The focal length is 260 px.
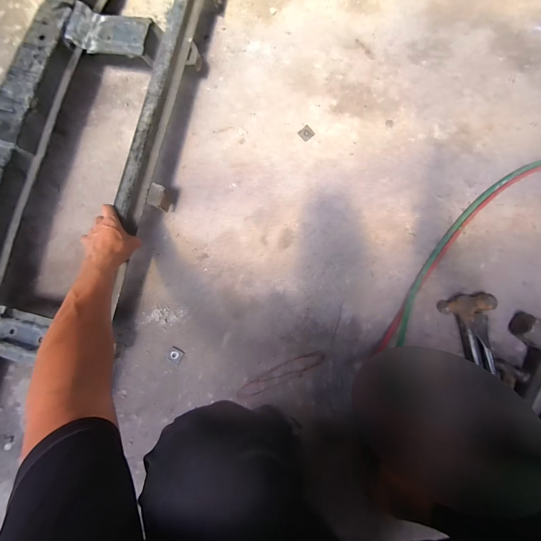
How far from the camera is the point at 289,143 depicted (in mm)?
664

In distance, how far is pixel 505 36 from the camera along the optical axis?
0.698 meters

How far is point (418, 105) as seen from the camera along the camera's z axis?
67.5 centimetres

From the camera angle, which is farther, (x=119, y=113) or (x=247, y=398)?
(x=119, y=113)

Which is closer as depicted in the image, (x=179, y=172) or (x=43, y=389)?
(x=43, y=389)

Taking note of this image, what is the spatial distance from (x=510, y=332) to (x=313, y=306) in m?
0.474

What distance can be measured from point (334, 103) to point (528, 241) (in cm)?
60.3

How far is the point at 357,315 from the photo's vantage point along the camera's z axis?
0.633 meters

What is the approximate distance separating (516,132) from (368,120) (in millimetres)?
389

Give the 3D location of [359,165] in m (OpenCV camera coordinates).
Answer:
(0.227, -0.269, 0.666)

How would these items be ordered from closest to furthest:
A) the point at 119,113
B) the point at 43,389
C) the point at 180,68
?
1. the point at 43,389
2. the point at 180,68
3. the point at 119,113

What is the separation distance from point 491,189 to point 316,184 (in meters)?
0.451

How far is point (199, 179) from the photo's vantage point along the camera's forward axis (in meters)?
0.652

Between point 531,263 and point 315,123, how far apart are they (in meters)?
0.640

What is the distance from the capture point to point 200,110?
26.40 inches

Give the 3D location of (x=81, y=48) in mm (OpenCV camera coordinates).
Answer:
(-438, -515, 605)

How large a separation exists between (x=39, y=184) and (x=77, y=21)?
14.96 inches

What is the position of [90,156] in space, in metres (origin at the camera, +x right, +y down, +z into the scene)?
(-0.446, -0.283, 0.647)

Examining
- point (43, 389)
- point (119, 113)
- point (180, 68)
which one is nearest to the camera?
point (43, 389)

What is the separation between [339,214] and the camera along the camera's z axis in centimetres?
64.5

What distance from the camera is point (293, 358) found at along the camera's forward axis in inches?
24.06

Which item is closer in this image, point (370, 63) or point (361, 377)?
point (361, 377)

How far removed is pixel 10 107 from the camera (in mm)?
545
